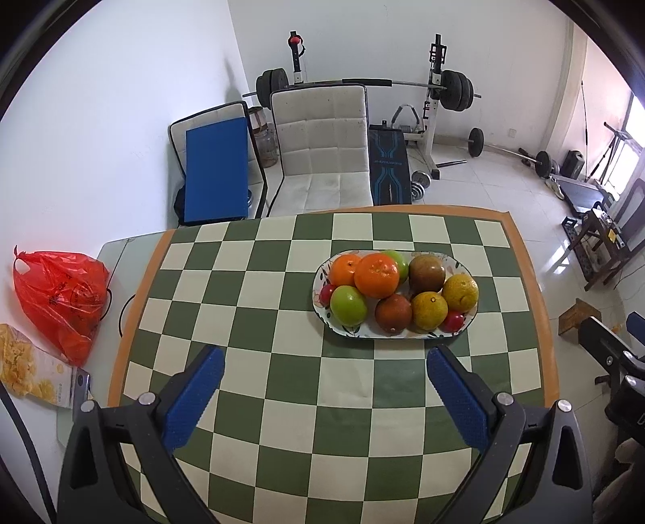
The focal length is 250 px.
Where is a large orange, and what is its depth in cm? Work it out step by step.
Position in the image: (377, 271)
Edges: (376, 252), (376, 298)
Size in the image = 298 − 252 = 46 px
Physical size ≈ 6.2 cm
Depth = focal length × physical size / size in the image = 250 × 6.2 / 46 = 33.7 cm
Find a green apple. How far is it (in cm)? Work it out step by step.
Position in the image: (348, 304)
Edges: (334, 289), (362, 321)
Size in the image = √((362 − 334)² + (321 − 289)²) = 43 px
Physical size ≈ 6.1 cm
Depth = focal length × physical size / size in the image = 250 × 6.1 / 43 = 35.5 cm
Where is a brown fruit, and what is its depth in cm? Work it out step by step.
Position in the image: (393, 313)
Edges: (379, 325), (408, 300)
Size in the image = √((408 − 379)² + (325 − 300)²) = 38 px
Physical size ≈ 5.4 cm
Depth = focal length × physical size / size in the image = 250 × 5.4 / 38 = 35.5 cm
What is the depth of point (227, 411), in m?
0.32
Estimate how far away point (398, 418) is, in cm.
29.8
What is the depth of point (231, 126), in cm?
83.2
